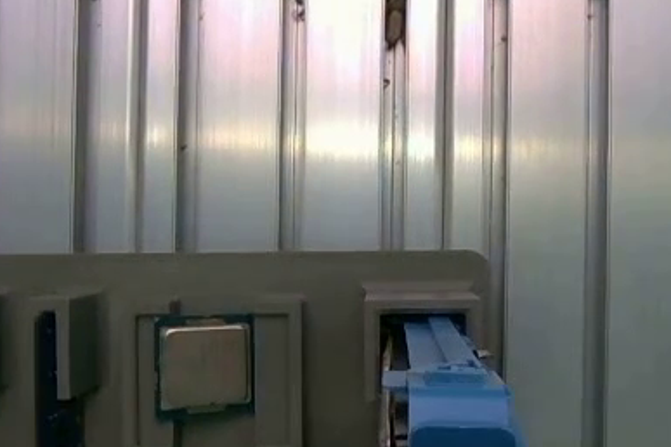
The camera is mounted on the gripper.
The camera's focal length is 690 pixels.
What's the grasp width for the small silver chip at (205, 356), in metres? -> 0.032
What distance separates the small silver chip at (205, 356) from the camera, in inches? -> 9.9
